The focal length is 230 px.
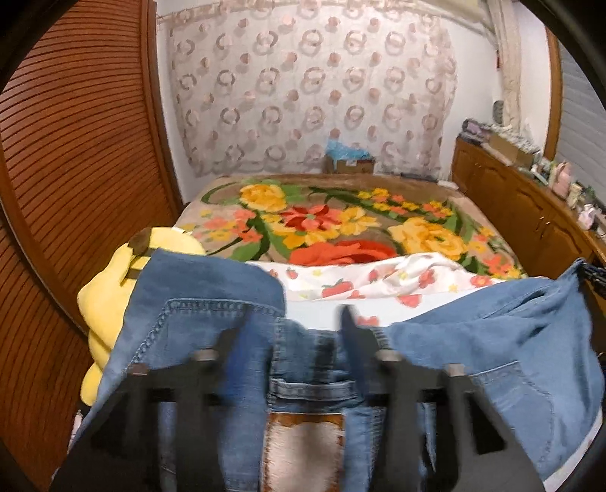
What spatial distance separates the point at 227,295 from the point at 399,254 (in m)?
0.655

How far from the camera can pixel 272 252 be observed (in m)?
0.693

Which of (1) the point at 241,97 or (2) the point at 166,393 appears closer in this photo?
(2) the point at 166,393

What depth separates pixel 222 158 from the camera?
66.97 inches

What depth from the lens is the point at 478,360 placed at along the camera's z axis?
145mm

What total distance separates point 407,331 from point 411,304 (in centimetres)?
7.5

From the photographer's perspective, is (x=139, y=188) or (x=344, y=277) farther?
(x=139, y=188)

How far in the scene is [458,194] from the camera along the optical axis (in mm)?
1092

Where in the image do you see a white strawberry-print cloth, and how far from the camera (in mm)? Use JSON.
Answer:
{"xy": [379, 280], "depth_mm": 529}

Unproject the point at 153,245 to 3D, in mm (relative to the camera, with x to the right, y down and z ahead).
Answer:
(-315, -19, 444)

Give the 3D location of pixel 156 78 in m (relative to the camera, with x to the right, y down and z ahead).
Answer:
(-0.576, -0.722, 0.620)

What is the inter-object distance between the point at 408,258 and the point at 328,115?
141.1 cm

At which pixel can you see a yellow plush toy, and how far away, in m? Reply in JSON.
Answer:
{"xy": [110, 288], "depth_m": 0.324}

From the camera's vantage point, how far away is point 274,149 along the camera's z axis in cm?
166.3

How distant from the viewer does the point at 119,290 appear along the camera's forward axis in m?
0.334

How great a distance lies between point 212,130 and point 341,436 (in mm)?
1916

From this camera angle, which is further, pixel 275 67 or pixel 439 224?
pixel 275 67

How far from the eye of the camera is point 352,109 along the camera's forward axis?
1.456m

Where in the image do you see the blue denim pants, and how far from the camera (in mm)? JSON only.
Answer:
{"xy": [212, 303], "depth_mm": 167}

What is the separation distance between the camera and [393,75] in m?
1.237

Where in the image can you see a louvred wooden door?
[76,151]
